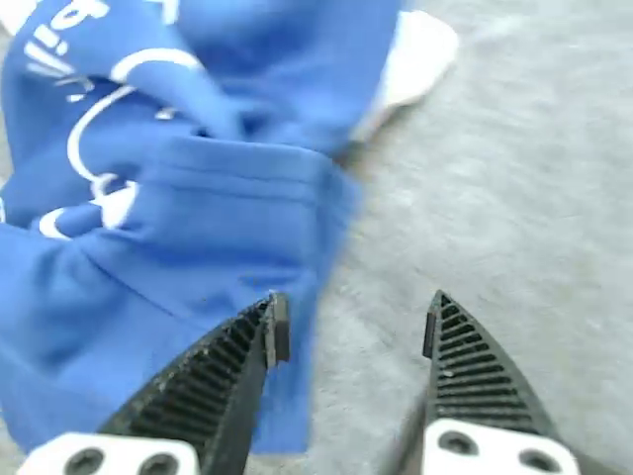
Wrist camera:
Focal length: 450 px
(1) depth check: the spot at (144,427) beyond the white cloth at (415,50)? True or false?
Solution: False.
